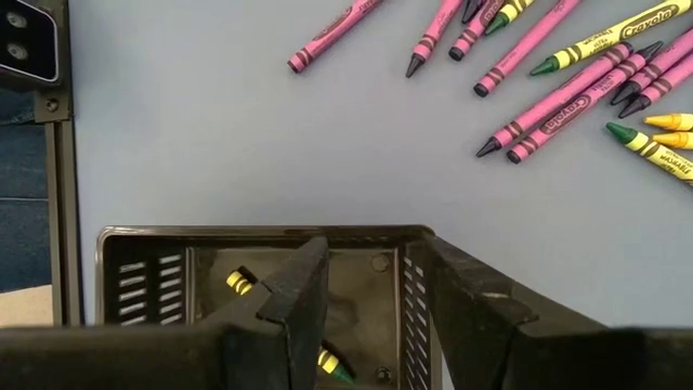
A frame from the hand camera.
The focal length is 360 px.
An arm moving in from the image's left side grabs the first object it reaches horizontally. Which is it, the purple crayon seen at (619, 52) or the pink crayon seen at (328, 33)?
The pink crayon
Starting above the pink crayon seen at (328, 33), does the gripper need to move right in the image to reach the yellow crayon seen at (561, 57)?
Yes
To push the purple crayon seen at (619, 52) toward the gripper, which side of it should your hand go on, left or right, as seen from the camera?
Right
